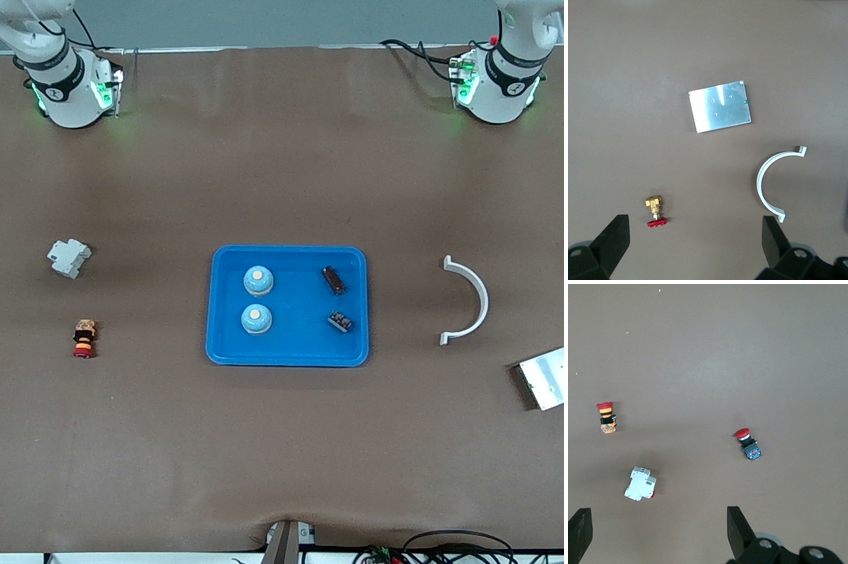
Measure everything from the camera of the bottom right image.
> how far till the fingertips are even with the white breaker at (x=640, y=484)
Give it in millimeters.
413 millimeters
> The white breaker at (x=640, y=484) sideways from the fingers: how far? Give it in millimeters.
left: 71 millimeters
